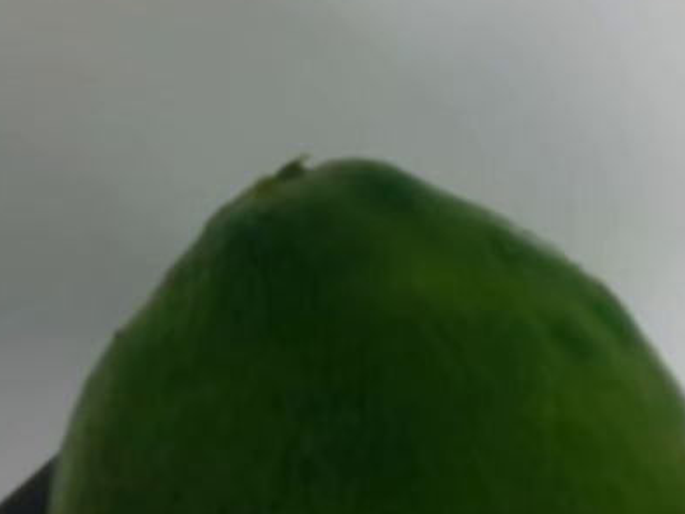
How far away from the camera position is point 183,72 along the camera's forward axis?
0.640ft

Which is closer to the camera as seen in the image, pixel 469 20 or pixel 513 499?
pixel 513 499

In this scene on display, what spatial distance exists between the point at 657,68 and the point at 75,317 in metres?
0.12

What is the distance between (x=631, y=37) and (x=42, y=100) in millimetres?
108

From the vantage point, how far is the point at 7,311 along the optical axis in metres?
0.20

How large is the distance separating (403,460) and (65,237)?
13.1cm

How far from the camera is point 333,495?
77 mm

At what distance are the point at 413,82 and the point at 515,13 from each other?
23 millimetres

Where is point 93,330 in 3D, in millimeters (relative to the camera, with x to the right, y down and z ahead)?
(-45, 13, 195)

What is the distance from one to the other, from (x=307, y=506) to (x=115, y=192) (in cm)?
12.8

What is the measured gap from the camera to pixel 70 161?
19.5 centimetres

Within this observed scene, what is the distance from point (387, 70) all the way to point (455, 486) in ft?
0.42

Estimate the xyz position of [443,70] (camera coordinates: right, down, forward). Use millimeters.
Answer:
(19, -35, 196)

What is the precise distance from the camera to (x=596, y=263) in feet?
0.64

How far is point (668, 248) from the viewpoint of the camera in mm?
196

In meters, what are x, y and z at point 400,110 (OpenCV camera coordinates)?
(0.011, -0.027, 0.196)

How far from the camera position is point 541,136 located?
19.6 centimetres

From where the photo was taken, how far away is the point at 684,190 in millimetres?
196

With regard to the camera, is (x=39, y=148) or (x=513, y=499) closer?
(x=513, y=499)

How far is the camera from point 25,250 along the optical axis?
0.640 feet

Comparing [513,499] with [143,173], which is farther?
[143,173]
